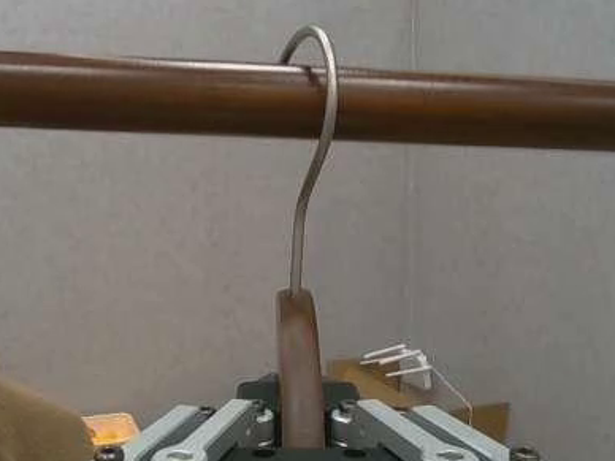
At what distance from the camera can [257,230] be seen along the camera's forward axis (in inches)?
85.97

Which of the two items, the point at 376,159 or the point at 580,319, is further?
the point at 376,159

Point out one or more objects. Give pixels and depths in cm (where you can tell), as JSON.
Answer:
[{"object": "wooden hanger", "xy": [301, 350]}, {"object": "metal hook", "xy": [328, 118], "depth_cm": 19.6}]

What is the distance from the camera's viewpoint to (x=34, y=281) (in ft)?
6.131

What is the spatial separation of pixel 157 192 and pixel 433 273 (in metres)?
1.023

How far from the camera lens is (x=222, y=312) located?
2144 millimetres

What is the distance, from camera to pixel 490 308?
2018 millimetres

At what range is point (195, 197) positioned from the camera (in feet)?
6.830

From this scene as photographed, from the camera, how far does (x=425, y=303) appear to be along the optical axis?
2.326 meters

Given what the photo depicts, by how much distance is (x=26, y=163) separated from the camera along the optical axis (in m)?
1.844

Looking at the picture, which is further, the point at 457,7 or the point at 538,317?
the point at 457,7

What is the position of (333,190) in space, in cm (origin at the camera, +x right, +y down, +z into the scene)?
(9.4, -14.4, 229.9)

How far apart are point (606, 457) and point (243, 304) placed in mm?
1179

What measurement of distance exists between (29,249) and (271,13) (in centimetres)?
113.1

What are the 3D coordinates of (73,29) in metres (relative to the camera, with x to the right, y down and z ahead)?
(-0.719, -0.621, 1.886)

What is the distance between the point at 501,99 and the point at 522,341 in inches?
71.89

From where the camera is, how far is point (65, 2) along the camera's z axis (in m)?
1.870
